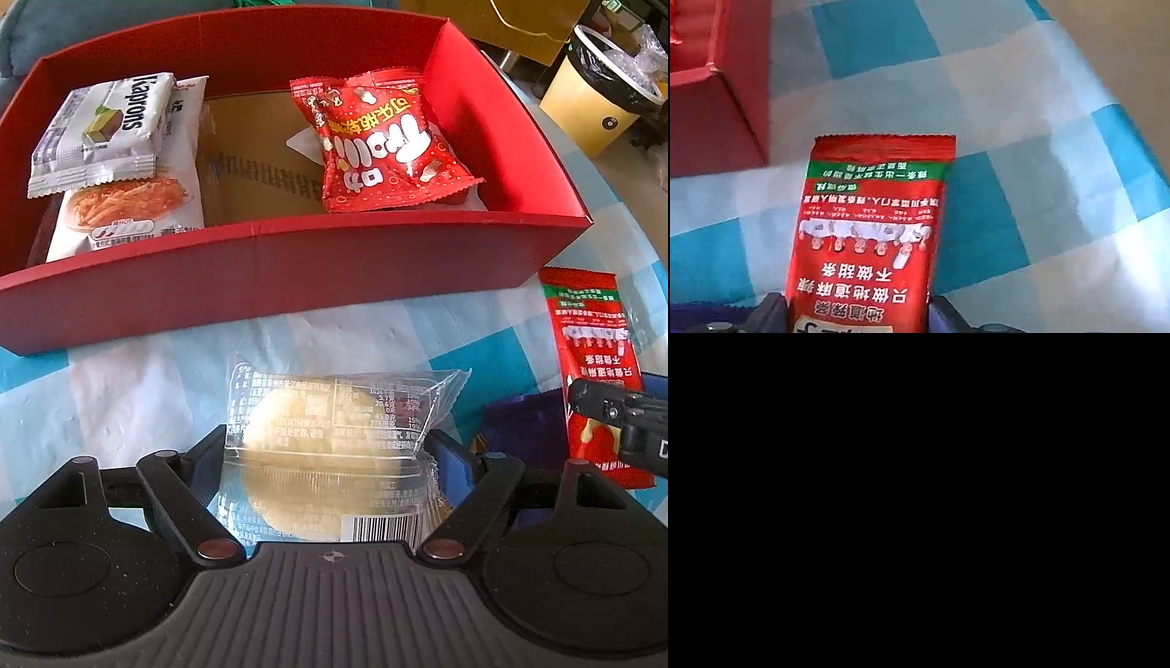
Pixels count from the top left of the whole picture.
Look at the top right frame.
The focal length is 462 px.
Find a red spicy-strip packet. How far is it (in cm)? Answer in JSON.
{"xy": [871, 264], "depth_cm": 14.1}
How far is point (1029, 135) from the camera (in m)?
0.201
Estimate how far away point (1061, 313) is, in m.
0.173
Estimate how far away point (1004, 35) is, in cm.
21.7
